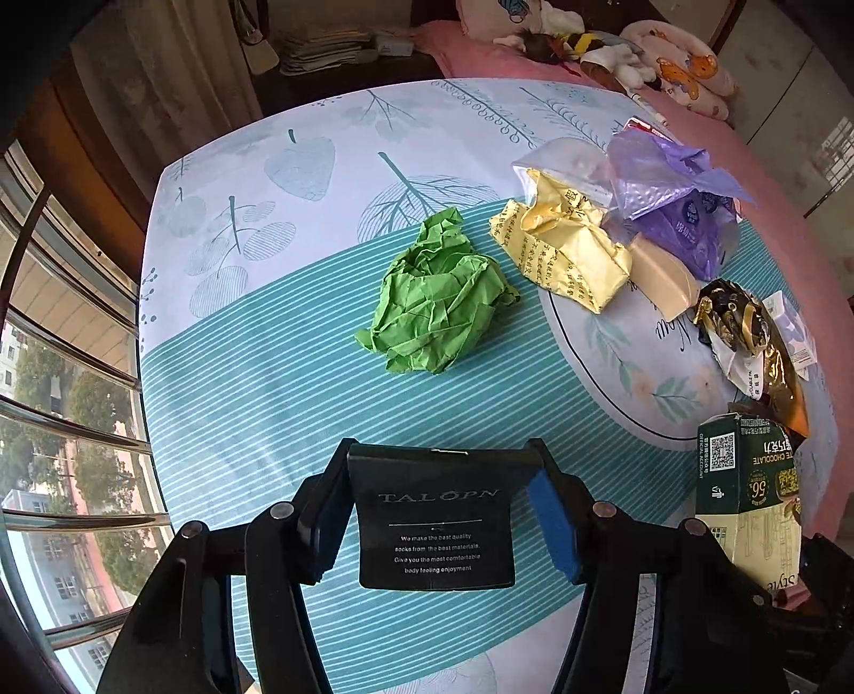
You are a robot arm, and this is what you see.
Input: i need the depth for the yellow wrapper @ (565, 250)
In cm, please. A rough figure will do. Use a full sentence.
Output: The distance from the camera to the yellow wrapper @ (565, 250) is 15 centimetres.
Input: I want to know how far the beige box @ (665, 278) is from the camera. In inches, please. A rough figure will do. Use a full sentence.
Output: Relative to the camera, the beige box @ (665, 278) sits at a depth of 7 inches.
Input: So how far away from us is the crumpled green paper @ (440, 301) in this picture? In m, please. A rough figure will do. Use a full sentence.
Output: From the lens, the crumpled green paper @ (440, 301) is about 0.13 metres away.
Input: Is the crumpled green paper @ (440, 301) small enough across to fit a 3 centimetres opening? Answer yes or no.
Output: no
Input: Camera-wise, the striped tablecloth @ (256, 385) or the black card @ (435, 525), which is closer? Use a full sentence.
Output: Comparing the striped tablecloth @ (256, 385) with the black card @ (435, 525), the nearer to the camera is the black card.
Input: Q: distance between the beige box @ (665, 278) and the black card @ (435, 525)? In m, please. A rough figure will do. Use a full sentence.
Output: The distance separating the beige box @ (665, 278) and the black card @ (435, 525) is roughly 0.19 metres.
